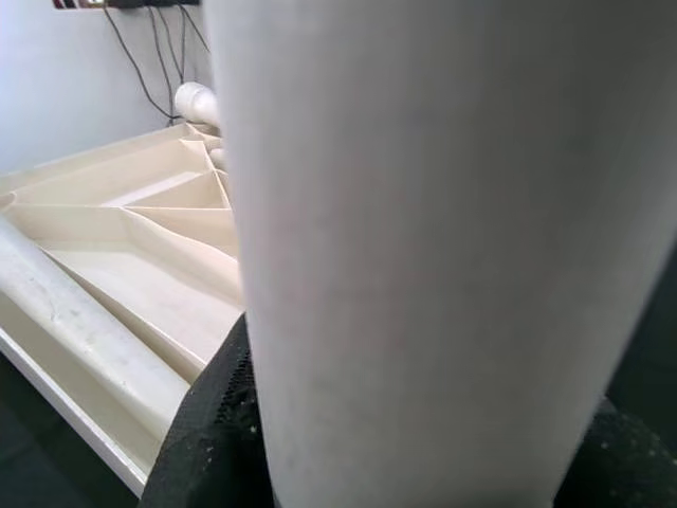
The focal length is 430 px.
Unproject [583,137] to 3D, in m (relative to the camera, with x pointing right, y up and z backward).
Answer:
(0.022, 0.010, -0.038)

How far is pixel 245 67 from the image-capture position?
0.043m

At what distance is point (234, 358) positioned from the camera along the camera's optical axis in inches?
2.71

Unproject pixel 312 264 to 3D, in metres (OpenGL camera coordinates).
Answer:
(-0.003, -0.001, -0.048)

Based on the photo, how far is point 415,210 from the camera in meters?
0.042

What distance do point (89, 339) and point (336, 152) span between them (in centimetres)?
22.2

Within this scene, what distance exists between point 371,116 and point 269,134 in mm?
12

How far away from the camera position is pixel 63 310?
0.763 feet

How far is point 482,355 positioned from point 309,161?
0.095 feet

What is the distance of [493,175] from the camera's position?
39mm

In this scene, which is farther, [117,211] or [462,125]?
[117,211]

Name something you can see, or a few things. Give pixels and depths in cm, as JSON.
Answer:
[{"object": "leg", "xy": [424, 212], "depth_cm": 4.1}]

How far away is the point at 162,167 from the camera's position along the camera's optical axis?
0.458m

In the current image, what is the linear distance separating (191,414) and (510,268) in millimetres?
48

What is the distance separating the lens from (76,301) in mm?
240

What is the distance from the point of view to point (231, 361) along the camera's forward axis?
0.068 meters

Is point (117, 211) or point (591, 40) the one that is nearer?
point (591, 40)

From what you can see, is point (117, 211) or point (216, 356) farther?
point (117, 211)
